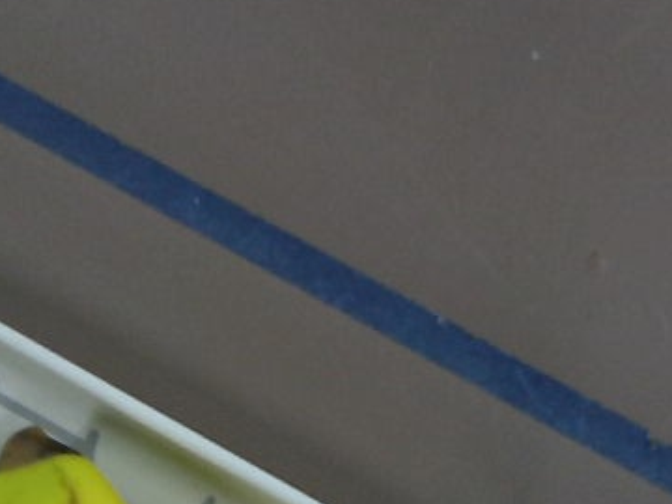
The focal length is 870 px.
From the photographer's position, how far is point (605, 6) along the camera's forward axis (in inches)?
7.55

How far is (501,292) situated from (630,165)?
39mm

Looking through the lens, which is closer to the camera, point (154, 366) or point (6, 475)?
point (6, 475)

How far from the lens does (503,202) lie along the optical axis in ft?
0.609

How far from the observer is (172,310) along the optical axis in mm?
184

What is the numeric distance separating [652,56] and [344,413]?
0.102 meters

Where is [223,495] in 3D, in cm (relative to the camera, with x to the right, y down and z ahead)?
(-2.3, 5.0, 17.6)

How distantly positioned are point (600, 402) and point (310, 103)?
8.8cm

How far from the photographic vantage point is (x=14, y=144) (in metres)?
0.191

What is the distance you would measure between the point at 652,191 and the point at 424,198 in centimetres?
4.9

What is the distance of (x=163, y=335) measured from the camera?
7.21 inches

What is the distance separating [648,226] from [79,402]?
0.409ft

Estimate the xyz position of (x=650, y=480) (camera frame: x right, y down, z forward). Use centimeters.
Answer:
(6.4, 4.7, 17.6)

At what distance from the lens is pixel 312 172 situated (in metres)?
0.188

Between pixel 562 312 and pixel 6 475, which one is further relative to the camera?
pixel 562 312

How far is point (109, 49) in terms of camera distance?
0.193 m

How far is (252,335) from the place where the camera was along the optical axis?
0.183m

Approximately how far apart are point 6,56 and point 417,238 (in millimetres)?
99

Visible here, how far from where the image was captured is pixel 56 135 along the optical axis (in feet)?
0.626

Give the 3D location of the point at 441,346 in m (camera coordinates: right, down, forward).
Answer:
(0.022, 0.020, 0.181)
